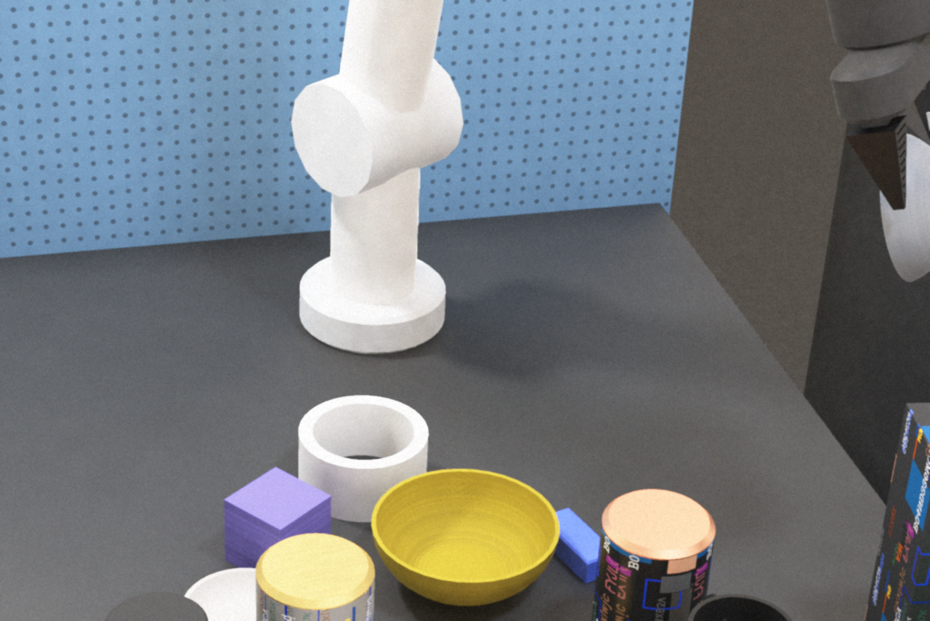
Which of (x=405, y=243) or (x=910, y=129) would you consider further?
(x=910, y=129)

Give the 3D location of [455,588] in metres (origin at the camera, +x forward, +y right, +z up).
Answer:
(1.324, -0.007, -0.187)

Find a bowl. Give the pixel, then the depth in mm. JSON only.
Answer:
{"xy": [465, 535], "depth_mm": 1429}

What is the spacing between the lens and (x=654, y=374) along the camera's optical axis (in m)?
1.643

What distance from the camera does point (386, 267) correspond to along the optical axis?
5.362ft

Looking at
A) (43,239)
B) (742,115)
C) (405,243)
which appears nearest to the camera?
(405,243)

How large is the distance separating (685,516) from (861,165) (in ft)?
2.423

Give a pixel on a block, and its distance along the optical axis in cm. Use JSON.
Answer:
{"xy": [272, 515], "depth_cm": 136.1}

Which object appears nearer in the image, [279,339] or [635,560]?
[635,560]

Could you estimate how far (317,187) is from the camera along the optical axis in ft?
5.929

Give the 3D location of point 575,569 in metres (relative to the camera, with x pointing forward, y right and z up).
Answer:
(1.404, 0.078, -0.184)

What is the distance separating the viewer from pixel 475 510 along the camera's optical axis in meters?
1.434

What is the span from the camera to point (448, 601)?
4.399ft

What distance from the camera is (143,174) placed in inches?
69.08

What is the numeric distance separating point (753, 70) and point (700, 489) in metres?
3.019

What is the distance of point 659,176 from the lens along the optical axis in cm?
189.8

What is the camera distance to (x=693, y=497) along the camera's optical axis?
149.4 centimetres

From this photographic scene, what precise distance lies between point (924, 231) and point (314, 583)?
43.7 centimetres

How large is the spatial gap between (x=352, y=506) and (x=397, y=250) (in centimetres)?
27.3
